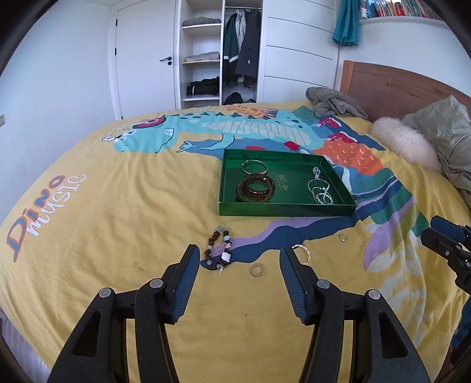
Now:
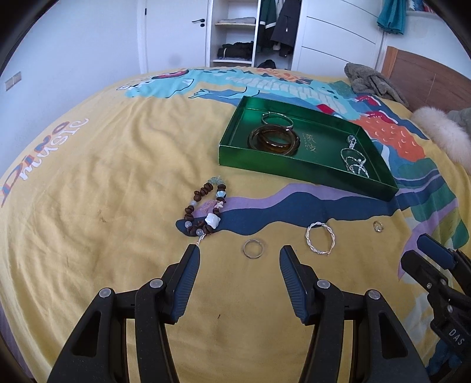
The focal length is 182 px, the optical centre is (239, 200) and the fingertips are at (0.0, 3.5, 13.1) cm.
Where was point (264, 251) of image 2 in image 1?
[264, 271]
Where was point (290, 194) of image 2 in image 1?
[274, 229]
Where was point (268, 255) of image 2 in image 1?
[267, 272]
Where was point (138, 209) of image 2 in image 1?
[167, 257]
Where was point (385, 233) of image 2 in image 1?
[349, 241]
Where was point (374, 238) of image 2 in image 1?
[340, 247]
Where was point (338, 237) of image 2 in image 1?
[312, 252]
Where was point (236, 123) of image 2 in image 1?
[224, 175]
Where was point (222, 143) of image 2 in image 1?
[220, 200]
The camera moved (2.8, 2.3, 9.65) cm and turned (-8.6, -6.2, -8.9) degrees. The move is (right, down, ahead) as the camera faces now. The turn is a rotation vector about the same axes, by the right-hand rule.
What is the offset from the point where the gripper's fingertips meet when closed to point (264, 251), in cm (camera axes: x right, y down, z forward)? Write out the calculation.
Same point in image 1: (264, 271)
Lens distortion: small
Corrected for the turn = (264, 271) rotated by (8.6, 6.2, 8.9) degrees = (274, 246)
Disparity in x = 274 - 264 = 10 px
Pixels from centre = 274 - 239 = 35 px
Depth = (focal length · move right - pixels from centre · move ahead) / disparity = (182 · 2.8 - 35 · 9.65) / 10 = (509.6 - 337.75) / 10 = 171.85 / 10 = 17.2 cm
Right of the camera ≈ 2.4 cm
Down from the camera ≈ 5.0 cm
From the fingertips = (right, down, depth) - fingertips = (2.4, 5.0, 17.2) - (0.0, 3.5, 13.1) = (2.4, 1.5, 4.1) cm
Between the fingers? no
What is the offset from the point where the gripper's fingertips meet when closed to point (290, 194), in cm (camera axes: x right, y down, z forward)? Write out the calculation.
Same point in image 1: (274, 229)
Lens distortion: small
Corrected for the turn = (274, 229) rotated by (8.6, 6.2, 8.9) degrees = (291, 209)
Disparity in y = 209 - 194 = 15 px
Pixels from centre = 209 - 200 = 9 px
Depth = (focal length · move down - pixels from centre · move ahead) / disparity = (182 · 2.3 - 9 · 9.65) / 15 = (418.6 - 86.85) / 15 = 331.75 / 15 = 22.1 cm
Right of the camera ≈ 6.4 cm
Down from the camera ≈ -0.7 cm
From the fingertips = (right, down, depth) - fingertips = (6.4, -0.7, 22.1) - (0.0, 3.5, 13.1) = (6.4, -4.2, 9.0) cm
Between the fingers? no
